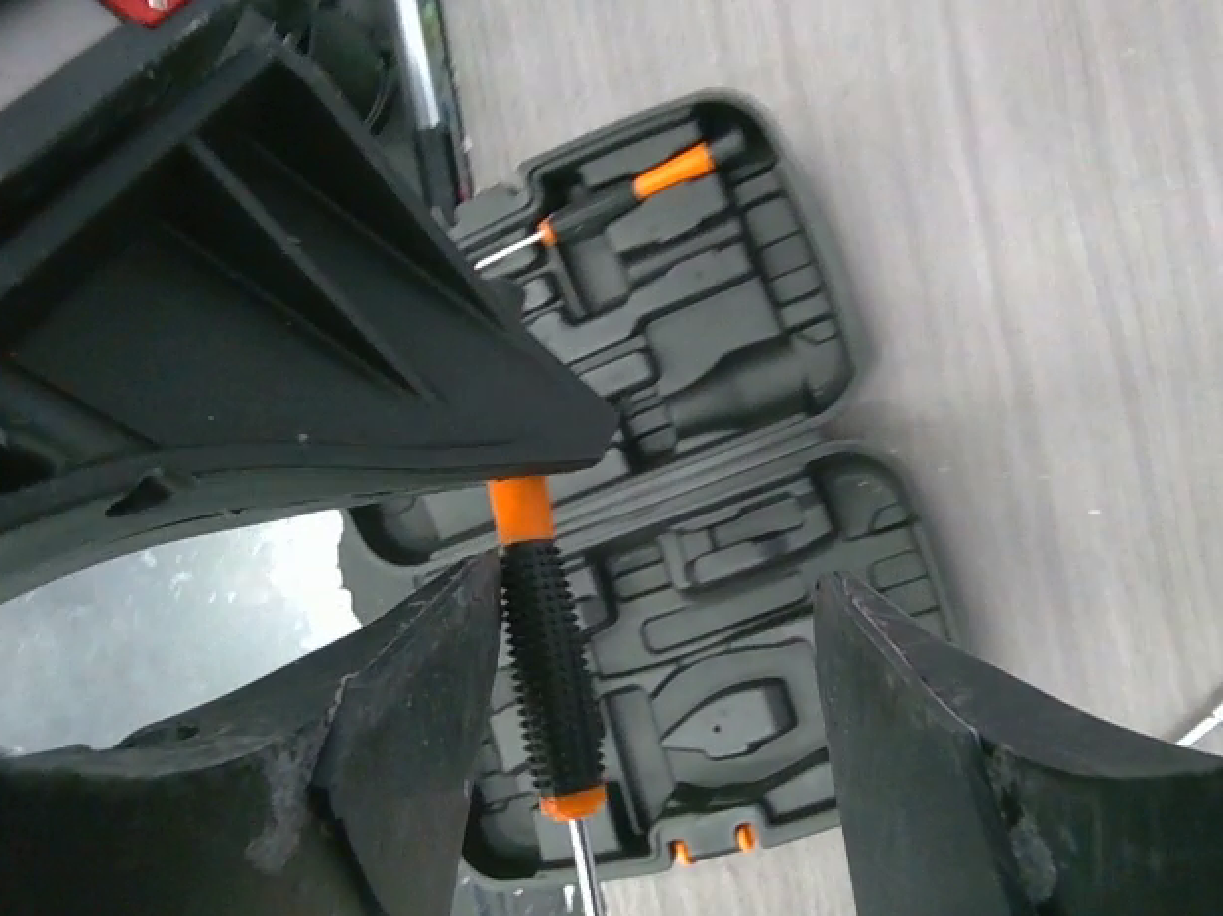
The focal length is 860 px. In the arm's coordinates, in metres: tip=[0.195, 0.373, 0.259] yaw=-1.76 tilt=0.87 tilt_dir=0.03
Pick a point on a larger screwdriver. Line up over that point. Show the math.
Larger screwdriver: pixel (542, 629)
Where the gripper would land: (797, 500)
Gap right in the image ~ -0.016 m
Gap up in the image ~ -0.007 m
Image right, in the arm's axes = (cos(yaw), sin(yaw)) = (cos(-1.76), sin(-1.76)) = (-0.188, -0.982)
Image up, in the arm's axes = (-sin(yaw), cos(yaw)) = (0.982, -0.188)
Move = gap right * image right + gap up * image up = -0.016 * (-0.188, -0.982) + (-0.007) * (0.982, -0.188) = (-0.004, 0.017) m
New position = tip + move = (0.195, 0.373) + (-0.004, 0.017) = (0.191, 0.390) m
Distance to move = sqrt((-0.004)**2 + 0.017**2) = 0.017 m
Lined up before the move (within 0.02 m)? 0.017 < 0.02, so yes
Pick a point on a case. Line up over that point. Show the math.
Case: pixel (694, 312)
Where the gripper would land: (797, 500)
Gap right in the image ~ -0.045 m
Gap up in the image ~ 0.081 m
Image right, in the arm's axes = (cos(yaw), sin(yaw)) = (cos(-1.76), sin(-1.76)) = (-0.188, -0.982)
Image up, in the arm's axes = (-sin(yaw), cos(yaw)) = (0.982, -0.188)
Move = gap right * image right + gap up * image up = -0.045 * (-0.188, -0.982) + 0.081 * (0.982, -0.188) = (0.088, 0.029) m
New position = tip + move = (0.195, 0.373) + (0.088, 0.029) = (0.283, 0.402) m
Distance to move = sqrt(0.088**2 + 0.029**2) = 0.093 m
Lined up before the move (within 0.02 m)? 0.093 >= 0.02, so no
